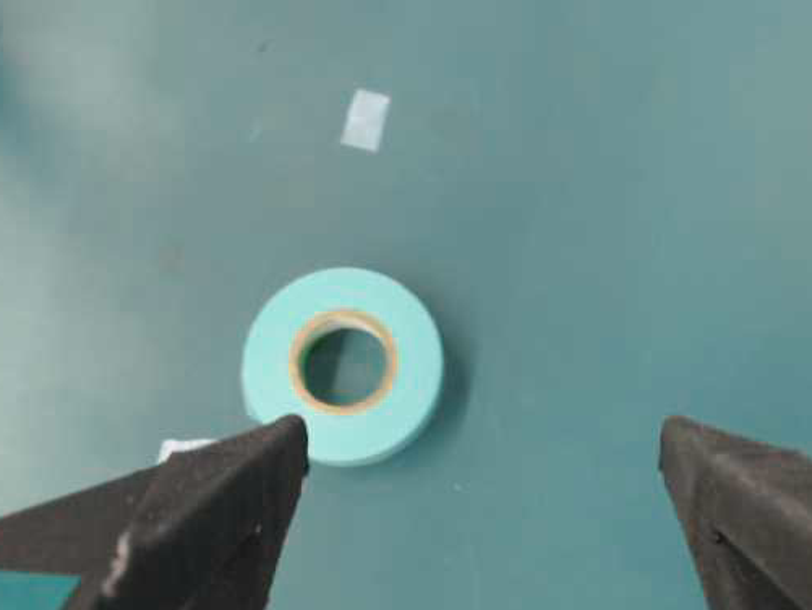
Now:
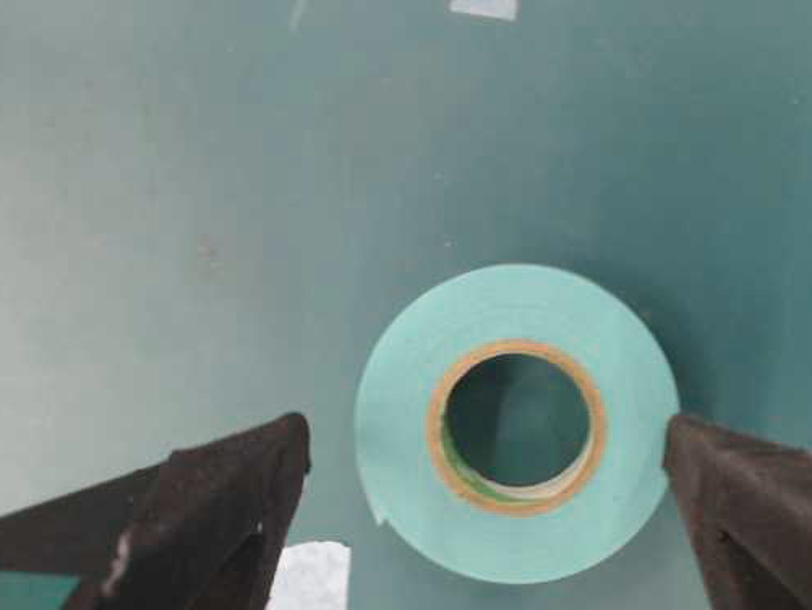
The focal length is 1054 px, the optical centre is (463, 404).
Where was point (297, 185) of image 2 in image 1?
[238, 227]
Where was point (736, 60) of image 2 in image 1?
[502, 190]
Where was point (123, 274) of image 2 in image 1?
[120, 265]
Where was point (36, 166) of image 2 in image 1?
[82, 197]
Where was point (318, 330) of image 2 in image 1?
[234, 310]
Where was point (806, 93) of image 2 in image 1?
[539, 211]
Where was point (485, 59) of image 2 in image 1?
[360, 172]
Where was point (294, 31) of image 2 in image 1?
[253, 145]
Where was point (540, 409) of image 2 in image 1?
[364, 373]
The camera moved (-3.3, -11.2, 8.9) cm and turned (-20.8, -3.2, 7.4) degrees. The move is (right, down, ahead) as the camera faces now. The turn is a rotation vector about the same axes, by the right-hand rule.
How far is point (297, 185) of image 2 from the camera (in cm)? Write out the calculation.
Same point in image 1: (238, 227)
Lens distortion: small
Without the rotation = (238, 227) rotated by (20.8, 3.2, -7.4) degrees = (223, -174)
Shift in y = -174 - 185 = -359 px
Pixels from centre = -174 - 404 = -578 px
Depth = (focal length * move down - pixels from centre * move ahead) / shift = (1054 * (-11.2) - (-578) * 8.9) / (-359) = (-11804.8 - (-5144.2)) / (-359) = -6660.6 / (-359) = 18.6 cm
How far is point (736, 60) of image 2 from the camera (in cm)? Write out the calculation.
Same point in image 1: (502, 190)
Lens distortion: small
Without the rotation = (502, 190) rotated by (20.8, 3.2, -7.4) degrees = (512, -270)
Shift in y = -270 - 60 = -330 px
Pixels from centre = -270 - 404 = -674 px
Depth = (focal length * move down - pixels from centre * move ahead) / shift = (1054 * (-11.2) - (-674) * 8.9) / (-330) = (-11804.8 - (-5998.6)) / (-330) = -5806.2 / (-330) = 17.6 cm
